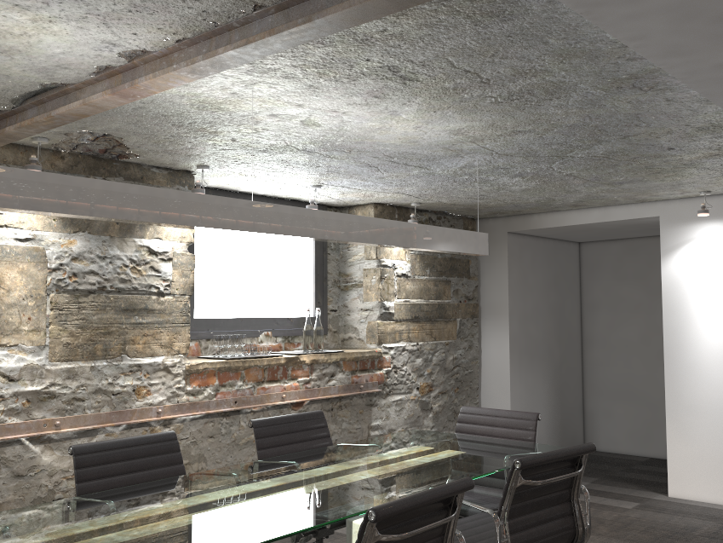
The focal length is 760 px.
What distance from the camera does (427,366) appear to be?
19.4ft

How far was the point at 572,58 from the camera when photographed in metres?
2.40

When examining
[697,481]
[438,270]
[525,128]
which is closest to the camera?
[525,128]

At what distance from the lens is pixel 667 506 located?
202 inches

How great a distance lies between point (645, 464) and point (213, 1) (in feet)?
19.4

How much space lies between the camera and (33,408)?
3623 millimetres

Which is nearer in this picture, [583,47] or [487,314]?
[583,47]

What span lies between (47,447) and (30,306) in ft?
2.24

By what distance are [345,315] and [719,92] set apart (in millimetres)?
3736

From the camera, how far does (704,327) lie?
17.3 ft

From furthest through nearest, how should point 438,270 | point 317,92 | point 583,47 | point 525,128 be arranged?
point 438,270, point 525,128, point 317,92, point 583,47

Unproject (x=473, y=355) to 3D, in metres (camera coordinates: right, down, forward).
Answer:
(0.96, 0.71, 6.40)

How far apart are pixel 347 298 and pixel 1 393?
8.90 ft

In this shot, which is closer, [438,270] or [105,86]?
[105,86]

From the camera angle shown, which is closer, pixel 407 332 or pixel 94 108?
pixel 94 108

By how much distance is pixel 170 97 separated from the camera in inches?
112

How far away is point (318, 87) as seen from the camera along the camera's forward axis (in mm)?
2715

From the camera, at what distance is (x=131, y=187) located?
91.6 inches

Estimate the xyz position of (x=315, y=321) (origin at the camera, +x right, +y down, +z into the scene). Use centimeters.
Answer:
(-31, 34, 515)

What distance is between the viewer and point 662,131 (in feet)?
11.1

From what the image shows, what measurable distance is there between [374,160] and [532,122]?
105 centimetres

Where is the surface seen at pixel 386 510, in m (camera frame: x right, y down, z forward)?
(0.06, 0.62, 1.98)

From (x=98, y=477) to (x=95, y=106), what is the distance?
142 centimetres
